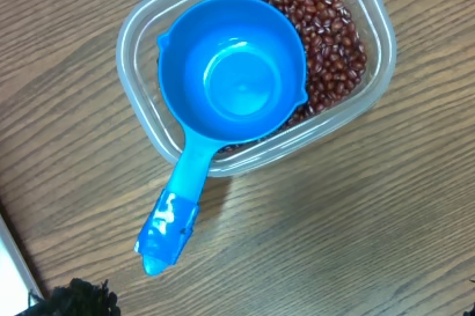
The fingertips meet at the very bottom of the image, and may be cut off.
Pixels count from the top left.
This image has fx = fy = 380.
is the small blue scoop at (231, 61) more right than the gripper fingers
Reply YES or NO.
NO
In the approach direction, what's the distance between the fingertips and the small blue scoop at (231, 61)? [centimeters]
19.6 cm
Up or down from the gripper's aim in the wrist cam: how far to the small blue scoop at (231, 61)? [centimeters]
up: 3.0 cm
